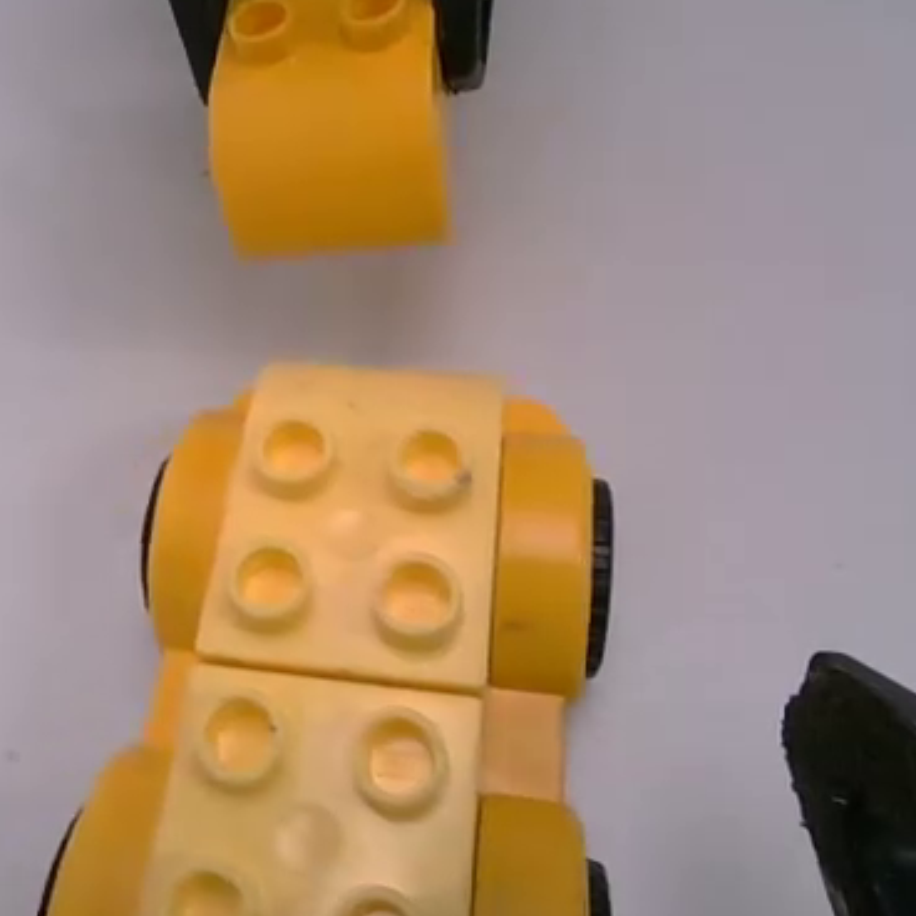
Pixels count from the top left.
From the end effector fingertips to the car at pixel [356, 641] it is 1 centimeter.
